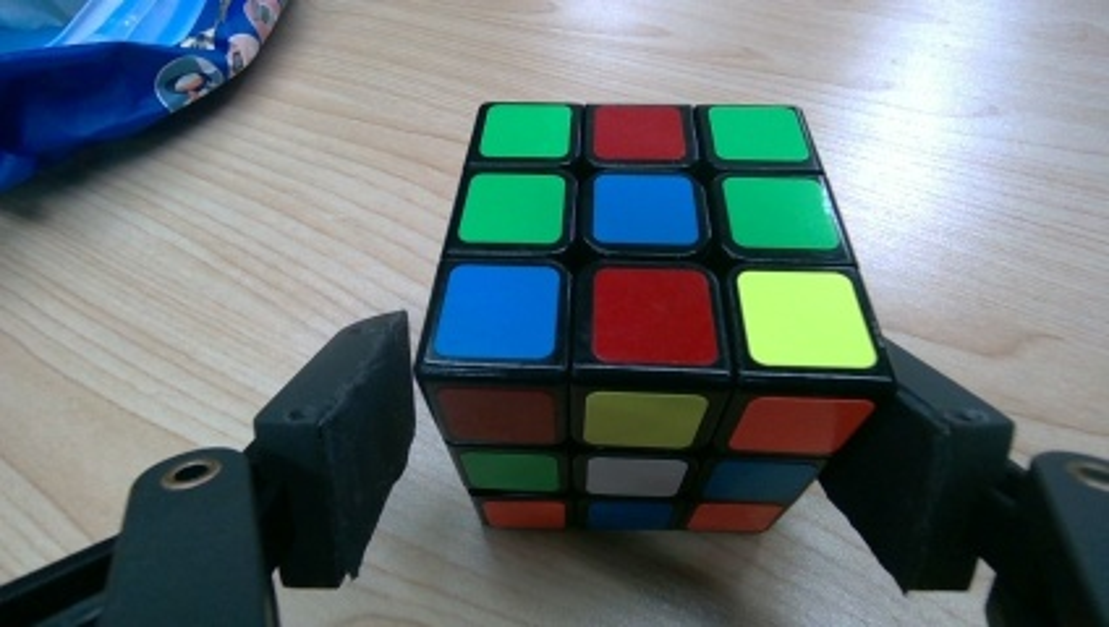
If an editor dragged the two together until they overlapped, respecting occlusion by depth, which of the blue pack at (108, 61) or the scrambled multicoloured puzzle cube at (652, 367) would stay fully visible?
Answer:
the scrambled multicoloured puzzle cube
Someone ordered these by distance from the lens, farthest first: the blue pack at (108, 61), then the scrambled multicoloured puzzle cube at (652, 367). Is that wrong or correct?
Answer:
correct
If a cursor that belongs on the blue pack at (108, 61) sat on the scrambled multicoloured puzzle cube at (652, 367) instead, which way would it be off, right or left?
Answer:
right
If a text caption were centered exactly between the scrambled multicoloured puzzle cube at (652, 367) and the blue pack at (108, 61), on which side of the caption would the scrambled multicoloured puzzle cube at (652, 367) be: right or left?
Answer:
right
